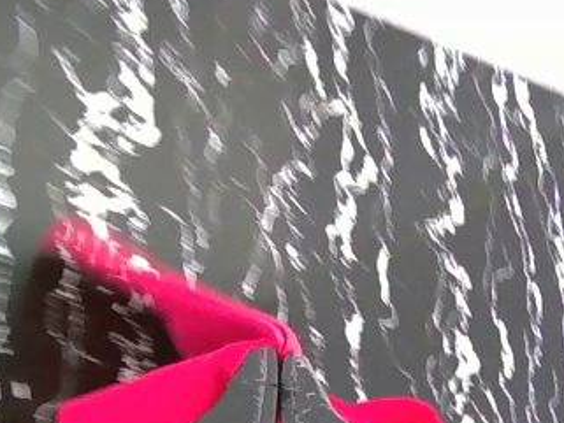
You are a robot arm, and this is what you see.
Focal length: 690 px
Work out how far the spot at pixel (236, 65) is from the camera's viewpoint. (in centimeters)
roughly 60.7 cm
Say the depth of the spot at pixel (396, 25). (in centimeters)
roughly 74.1 cm
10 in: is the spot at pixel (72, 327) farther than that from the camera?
yes
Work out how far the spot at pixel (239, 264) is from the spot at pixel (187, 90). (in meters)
roughly 0.150 m
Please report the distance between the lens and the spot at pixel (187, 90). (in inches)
roughly 22.4 in
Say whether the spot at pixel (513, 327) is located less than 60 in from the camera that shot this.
yes
